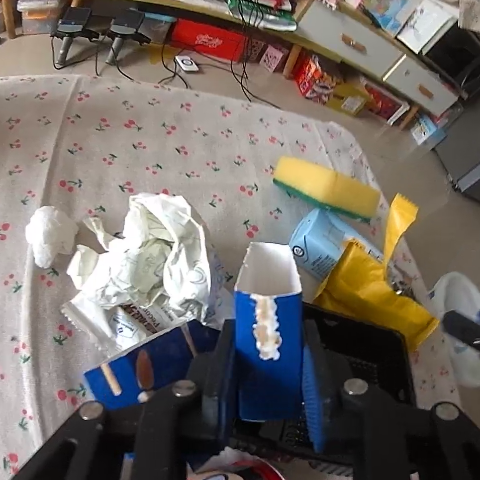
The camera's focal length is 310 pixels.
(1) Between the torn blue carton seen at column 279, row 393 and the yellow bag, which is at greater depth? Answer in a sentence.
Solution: The yellow bag is further away.
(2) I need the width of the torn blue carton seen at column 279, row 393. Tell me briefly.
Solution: 22 millimeters
